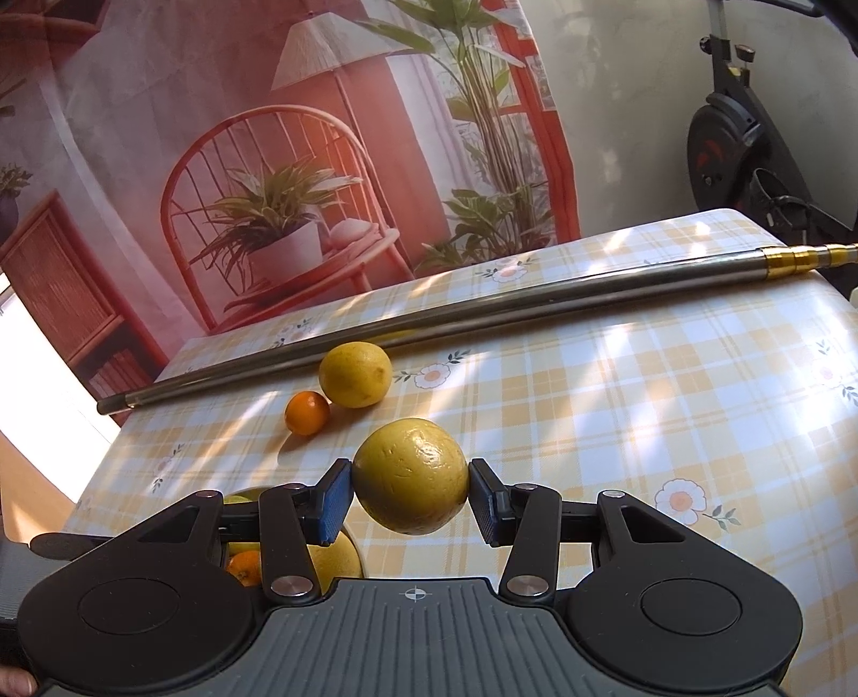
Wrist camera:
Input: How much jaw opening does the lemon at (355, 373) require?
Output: About 61 millimetres, judging by the image.
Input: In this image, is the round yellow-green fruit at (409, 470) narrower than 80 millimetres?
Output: yes
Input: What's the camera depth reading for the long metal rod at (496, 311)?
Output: The camera is 341 millimetres from the long metal rod at (496, 311).
